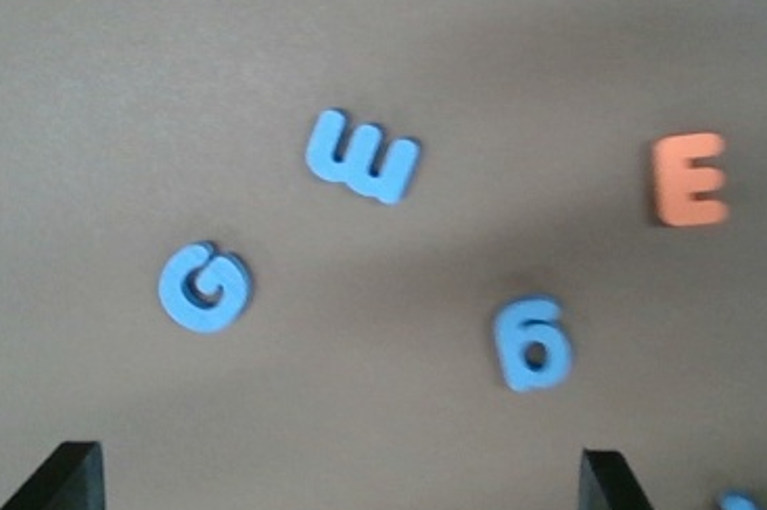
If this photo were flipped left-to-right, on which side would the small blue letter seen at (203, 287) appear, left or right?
right
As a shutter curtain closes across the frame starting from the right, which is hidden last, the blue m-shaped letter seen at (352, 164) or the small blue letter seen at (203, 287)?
the small blue letter
